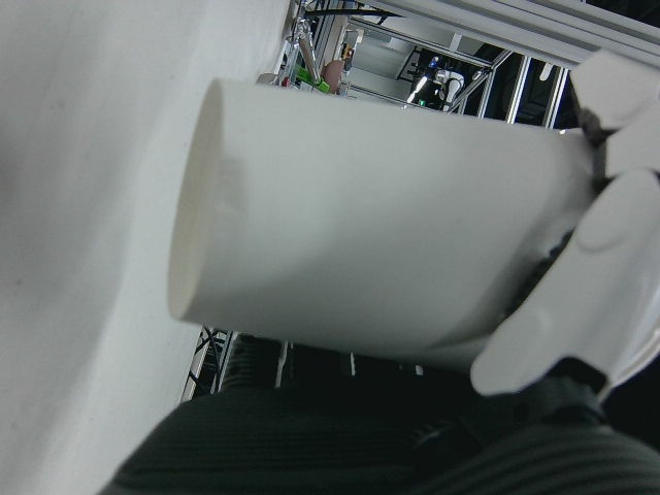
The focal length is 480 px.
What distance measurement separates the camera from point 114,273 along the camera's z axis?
0.711 ft

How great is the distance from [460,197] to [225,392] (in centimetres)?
6.1

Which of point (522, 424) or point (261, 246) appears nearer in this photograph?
point (522, 424)

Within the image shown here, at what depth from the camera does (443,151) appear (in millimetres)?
101

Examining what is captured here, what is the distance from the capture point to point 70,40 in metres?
0.137

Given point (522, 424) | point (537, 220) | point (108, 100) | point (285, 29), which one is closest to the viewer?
point (522, 424)

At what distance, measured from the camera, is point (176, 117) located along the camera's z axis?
0.239 metres

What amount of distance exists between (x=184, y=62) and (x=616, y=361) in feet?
0.720

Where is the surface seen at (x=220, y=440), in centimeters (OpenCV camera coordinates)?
(-1.8, 3.1, 7.8)

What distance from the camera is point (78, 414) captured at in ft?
0.715

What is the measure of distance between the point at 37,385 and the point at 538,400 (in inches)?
6.75

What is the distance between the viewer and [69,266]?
0.572ft

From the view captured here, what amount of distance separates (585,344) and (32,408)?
18.2 cm

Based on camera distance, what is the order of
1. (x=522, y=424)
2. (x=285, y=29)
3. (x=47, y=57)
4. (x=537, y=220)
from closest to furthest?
(x=522, y=424) → (x=537, y=220) → (x=47, y=57) → (x=285, y=29)

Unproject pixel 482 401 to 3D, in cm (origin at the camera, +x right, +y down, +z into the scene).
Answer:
(2.6, 2.6, 8.1)

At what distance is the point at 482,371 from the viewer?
0.084m

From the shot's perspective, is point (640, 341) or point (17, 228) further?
point (17, 228)

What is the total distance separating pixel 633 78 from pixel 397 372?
7.7 centimetres

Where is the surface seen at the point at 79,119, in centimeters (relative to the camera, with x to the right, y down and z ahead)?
(-8.0, -4.2, 15.1)

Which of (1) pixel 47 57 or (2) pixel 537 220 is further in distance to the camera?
(1) pixel 47 57

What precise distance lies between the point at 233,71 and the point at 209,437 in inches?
11.61

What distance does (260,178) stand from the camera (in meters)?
0.094

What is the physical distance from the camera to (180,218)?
113mm
